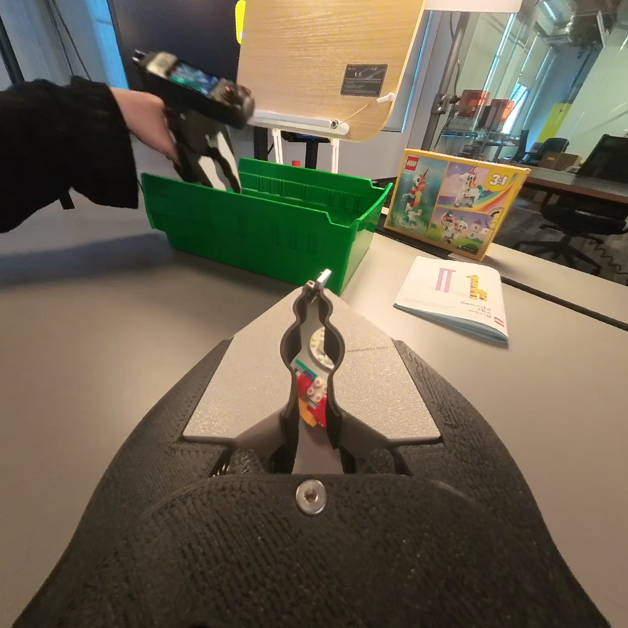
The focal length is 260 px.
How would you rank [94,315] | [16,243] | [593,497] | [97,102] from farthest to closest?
[16,243] → [97,102] → [94,315] → [593,497]

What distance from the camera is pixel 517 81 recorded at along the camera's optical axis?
460.2cm

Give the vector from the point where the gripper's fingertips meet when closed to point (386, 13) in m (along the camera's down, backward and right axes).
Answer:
(-0.415, -0.223, 0.104)

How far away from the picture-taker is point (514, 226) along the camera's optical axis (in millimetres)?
3305

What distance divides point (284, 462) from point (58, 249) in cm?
42.3

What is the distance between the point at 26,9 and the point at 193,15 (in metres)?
1.54

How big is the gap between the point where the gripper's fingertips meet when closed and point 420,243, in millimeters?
413

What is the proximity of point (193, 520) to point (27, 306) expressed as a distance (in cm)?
34.7

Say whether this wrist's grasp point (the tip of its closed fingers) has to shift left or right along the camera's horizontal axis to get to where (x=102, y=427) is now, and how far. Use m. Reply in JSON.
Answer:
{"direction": "left", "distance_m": 0.143}

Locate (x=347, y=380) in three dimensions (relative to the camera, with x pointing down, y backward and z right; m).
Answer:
(0.020, -0.080, 0.010)

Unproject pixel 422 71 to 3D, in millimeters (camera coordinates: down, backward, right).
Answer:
(-3752, -4081, 1680)

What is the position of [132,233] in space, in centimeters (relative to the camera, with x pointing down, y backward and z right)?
(-13.0, -42.4, -29.1)

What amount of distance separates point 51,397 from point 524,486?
0.894 feet

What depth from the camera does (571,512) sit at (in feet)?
0.54

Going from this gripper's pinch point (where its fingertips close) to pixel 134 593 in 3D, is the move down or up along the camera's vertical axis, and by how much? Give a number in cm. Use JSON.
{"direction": "down", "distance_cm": 5.5}

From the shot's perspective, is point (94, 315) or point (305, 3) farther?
point (305, 3)

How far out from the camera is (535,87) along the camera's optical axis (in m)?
4.46

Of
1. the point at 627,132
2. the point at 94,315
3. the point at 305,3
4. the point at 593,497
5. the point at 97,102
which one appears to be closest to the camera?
the point at 593,497

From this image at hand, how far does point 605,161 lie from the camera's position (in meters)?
2.13

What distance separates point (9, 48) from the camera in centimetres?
51.9

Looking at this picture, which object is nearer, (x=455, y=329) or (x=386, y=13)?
(x=455, y=329)

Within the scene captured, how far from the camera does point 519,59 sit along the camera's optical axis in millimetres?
4498

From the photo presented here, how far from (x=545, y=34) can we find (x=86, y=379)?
726.2cm

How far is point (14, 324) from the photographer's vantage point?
244mm

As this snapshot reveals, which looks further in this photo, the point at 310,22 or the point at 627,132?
the point at 627,132

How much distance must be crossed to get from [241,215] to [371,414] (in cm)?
28.9

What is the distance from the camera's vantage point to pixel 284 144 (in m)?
3.09
